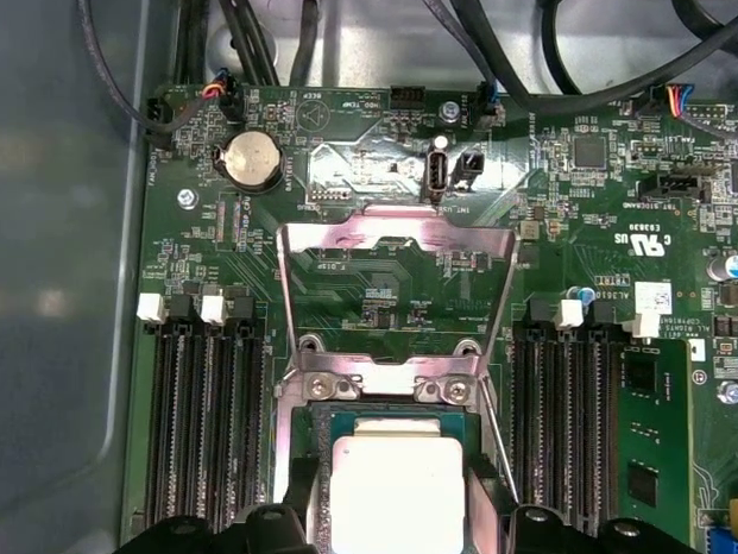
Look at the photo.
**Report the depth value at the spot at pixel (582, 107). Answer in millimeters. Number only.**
167

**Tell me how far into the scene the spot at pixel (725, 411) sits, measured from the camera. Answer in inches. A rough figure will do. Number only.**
6

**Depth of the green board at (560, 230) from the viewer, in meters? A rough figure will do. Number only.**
0.17

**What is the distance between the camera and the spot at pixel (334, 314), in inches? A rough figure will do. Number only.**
7

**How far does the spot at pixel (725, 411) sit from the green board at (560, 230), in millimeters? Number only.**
85

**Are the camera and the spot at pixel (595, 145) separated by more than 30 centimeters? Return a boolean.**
False

